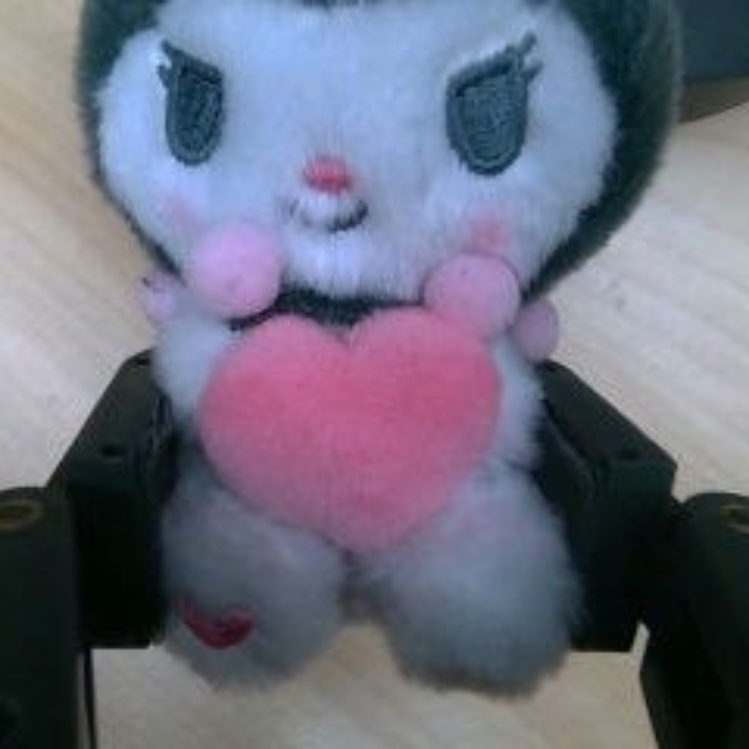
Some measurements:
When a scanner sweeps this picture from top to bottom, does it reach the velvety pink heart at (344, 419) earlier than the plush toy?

no

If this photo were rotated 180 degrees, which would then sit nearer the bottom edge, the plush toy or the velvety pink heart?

the plush toy

